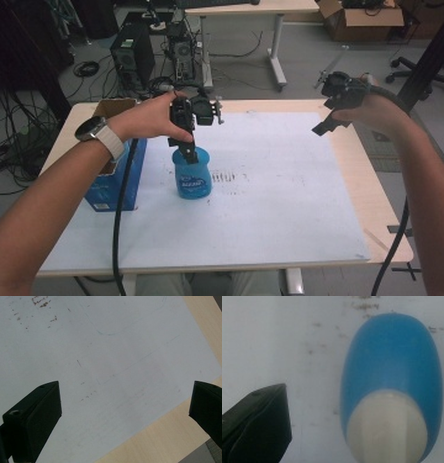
(1) What's the distance from my viewpoint to the white cap @ x=387, y=440? Measure in mm. Leave out the unit.
Solution: 93
(2) Depth reading at the surface at x=296, y=388? Measure in mm. Leave out the unit.
Solution: 314
(3) Verify: the surface at x=364, y=378 has smaller depth from the camera than the surface at x=348, y=314.
Solution: Yes.
(4) Please tell me the depth of the surface at x=287, y=309 as seen from the camera. Measure in mm. Leave out the unit.
Solution: 296
(5) How much distance separates the camera from the surface at x=333, y=384? Measure in mm. Leave out the unit.
Solution: 301
(6) What depth does the camera see the surface at x=255, y=345 at? Measure in mm. Leave out the unit.
Solution: 315
(7) What's the distance from my viewpoint to the surface at x=294, y=438? Measure in mm. Leave out the unit.
Solution: 330
(8) Compute the norm of the vector from the surface at x=294, y=438 to the white cap @ x=387, y=440. Measure in mm. Leave out the unit.
Solution: 251
